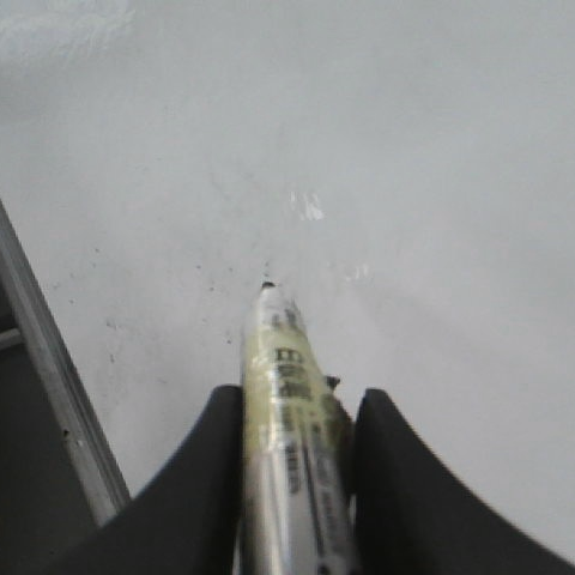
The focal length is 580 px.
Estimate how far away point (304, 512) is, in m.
0.078
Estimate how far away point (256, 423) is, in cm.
9.5
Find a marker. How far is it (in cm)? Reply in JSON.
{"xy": [296, 527], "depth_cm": 7.7}
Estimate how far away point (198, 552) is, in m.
0.063
